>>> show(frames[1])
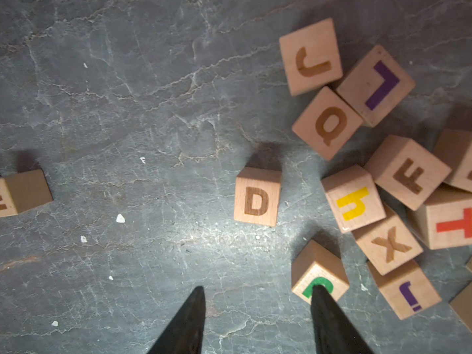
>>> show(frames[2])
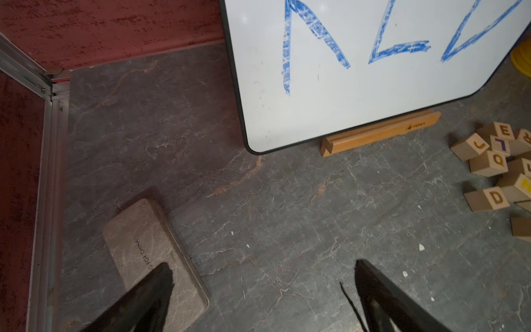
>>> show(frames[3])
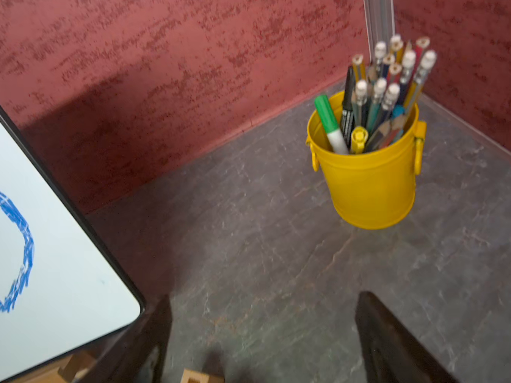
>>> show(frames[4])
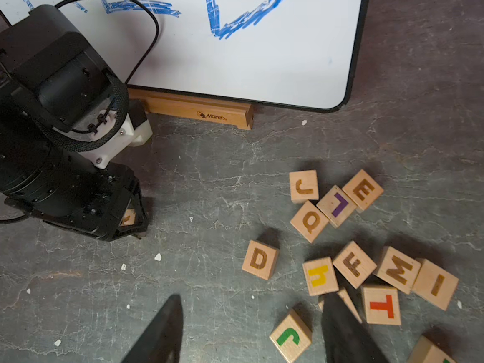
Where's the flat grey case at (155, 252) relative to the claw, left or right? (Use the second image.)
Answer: left
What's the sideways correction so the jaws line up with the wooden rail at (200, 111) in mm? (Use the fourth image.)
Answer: About 59 millimeters to the left, I think.
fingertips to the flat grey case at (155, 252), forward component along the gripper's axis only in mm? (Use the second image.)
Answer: I'd say 100 millimeters.
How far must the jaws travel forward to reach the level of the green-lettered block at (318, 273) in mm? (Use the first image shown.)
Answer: Roughly 46 millimeters.
